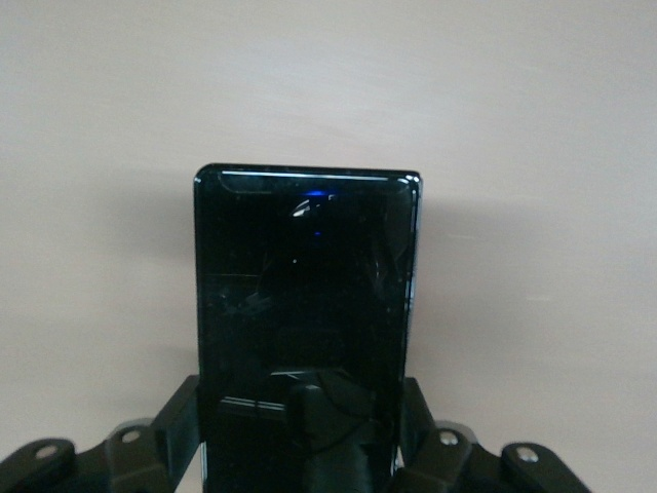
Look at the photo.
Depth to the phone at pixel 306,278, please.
12.8 cm
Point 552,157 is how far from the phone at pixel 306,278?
12.2 cm
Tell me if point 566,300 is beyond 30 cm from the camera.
No
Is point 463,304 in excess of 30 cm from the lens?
No
